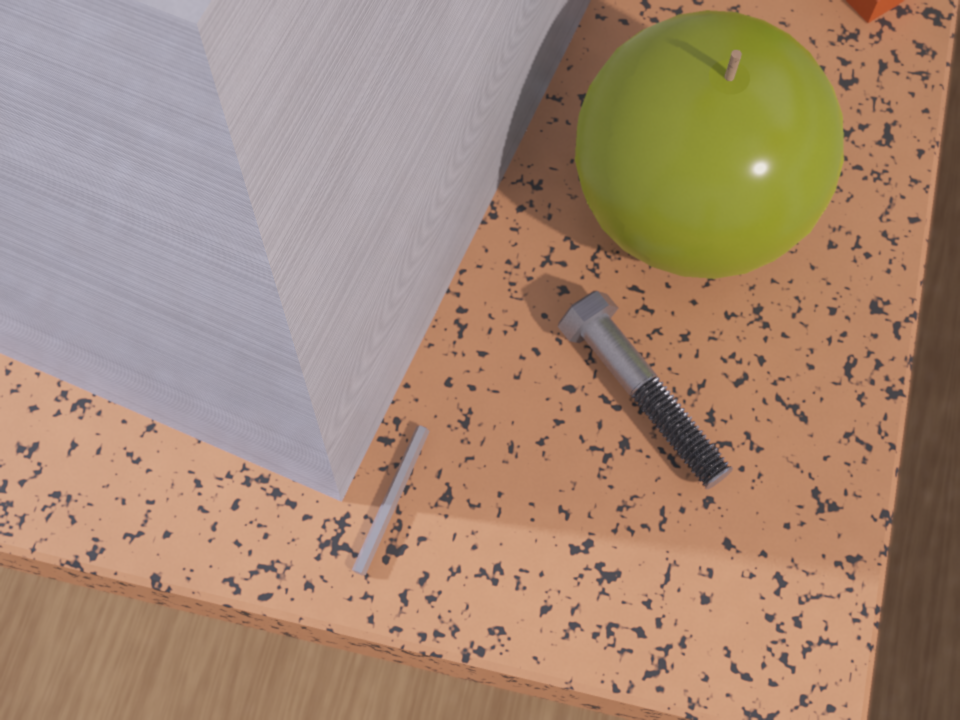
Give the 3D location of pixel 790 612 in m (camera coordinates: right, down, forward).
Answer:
(0.084, 0.068, 0.370)

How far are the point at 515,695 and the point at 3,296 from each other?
71.0 cm

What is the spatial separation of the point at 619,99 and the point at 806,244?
86mm

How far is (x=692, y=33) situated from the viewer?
0.362m

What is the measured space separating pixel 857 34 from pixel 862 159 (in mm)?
46

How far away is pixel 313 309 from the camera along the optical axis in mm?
280

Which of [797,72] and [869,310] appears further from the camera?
[869,310]

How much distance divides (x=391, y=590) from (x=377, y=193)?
127 mm

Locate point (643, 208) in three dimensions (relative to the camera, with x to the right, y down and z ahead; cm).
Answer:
(4.3, -4.0, 36.2)

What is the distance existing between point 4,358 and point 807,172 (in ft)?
0.761

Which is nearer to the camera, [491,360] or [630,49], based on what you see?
[630,49]

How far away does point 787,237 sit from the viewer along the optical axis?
0.368m

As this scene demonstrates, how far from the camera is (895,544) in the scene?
103.0 cm

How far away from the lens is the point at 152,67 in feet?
0.634

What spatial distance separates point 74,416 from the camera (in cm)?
38.9

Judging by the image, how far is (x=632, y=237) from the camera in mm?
373

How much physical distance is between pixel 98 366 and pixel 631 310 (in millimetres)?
152

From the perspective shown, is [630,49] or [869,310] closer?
[630,49]

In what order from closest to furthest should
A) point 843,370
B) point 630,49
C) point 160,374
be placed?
1. point 160,374
2. point 630,49
3. point 843,370

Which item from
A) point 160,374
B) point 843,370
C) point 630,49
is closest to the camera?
point 160,374

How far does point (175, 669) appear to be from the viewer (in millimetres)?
990

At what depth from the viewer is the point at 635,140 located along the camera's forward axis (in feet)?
1.172

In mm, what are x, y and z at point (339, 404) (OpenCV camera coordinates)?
(-34, 11, 333)
